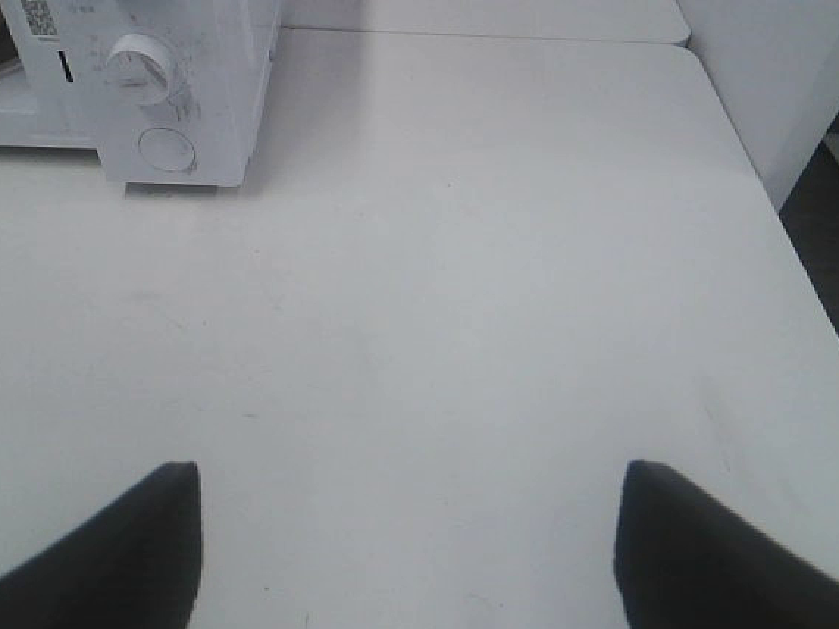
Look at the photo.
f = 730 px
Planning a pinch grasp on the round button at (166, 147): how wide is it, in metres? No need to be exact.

0.04

